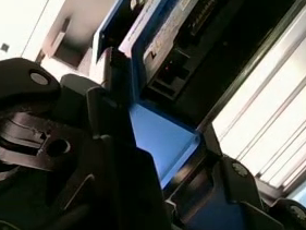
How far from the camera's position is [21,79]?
0.105 meters

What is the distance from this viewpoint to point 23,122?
0.104 m

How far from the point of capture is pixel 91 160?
0.318 ft

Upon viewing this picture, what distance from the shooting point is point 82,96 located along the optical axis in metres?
0.121

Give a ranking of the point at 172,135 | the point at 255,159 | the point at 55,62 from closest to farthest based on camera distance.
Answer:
the point at 172,135 < the point at 55,62 < the point at 255,159

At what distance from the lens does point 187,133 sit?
13.4cm

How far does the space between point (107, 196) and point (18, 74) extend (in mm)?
42

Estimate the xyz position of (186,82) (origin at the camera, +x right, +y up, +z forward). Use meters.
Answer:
(0.010, 0.010, 0.133)

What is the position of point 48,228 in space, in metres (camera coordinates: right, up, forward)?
(-0.019, -0.021, 0.077)

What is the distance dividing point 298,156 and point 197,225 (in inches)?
18.96

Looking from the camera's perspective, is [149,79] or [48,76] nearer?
[48,76]

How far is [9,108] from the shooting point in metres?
0.096

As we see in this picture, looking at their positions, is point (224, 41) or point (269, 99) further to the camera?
point (269, 99)

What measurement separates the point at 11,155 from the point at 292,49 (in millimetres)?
444

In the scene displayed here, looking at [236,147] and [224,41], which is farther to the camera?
[236,147]

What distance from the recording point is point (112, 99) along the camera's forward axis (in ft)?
0.395

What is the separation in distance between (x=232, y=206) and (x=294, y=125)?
46.1cm

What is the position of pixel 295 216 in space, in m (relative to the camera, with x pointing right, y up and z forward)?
(0.040, -0.029, 0.125)

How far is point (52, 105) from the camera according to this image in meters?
0.110

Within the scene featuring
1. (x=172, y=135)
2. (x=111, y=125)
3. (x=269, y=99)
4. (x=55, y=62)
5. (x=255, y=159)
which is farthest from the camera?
(x=255, y=159)

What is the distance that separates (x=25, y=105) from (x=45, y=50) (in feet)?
1.255

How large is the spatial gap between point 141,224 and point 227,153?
1.599 ft

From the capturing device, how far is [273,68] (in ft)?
1.661
